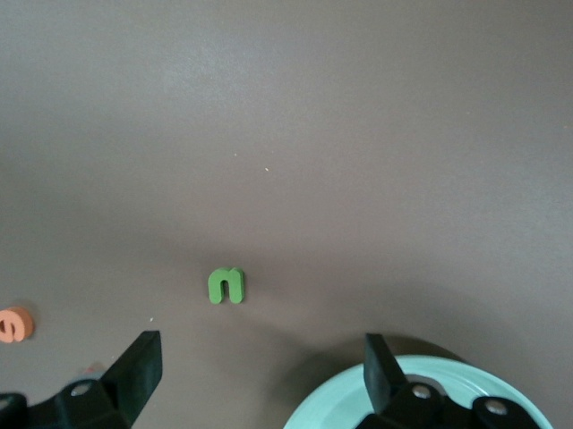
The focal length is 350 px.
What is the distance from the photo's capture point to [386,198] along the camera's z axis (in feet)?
0.769

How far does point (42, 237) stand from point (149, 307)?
9.5 cm

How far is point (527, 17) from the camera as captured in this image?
21.5 centimetres

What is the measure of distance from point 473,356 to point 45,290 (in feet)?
1.042

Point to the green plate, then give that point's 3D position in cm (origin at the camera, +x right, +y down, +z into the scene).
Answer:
[350,407], at (4.4, 13.6, 24.5)

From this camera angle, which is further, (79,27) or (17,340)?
(17,340)

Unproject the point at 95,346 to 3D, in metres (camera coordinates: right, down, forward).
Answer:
(-0.148, 0.100, 0.262)

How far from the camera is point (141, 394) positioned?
0.422 feet

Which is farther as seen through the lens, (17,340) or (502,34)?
(17,340)

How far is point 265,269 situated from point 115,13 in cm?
20.2

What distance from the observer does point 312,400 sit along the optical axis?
0.232 meters

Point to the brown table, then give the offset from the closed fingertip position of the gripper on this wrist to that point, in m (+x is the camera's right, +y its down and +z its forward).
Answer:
[357,133], offset (0.057, -0.115, 0.067)

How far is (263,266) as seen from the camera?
0.806 ft

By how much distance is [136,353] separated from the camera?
0.420 ft

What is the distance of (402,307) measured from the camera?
0.242 meters

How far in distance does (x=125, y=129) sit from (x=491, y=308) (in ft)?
0.929

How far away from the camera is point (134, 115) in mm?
239

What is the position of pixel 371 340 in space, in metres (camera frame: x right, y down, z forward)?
(0.033, 0.050, 0.139)
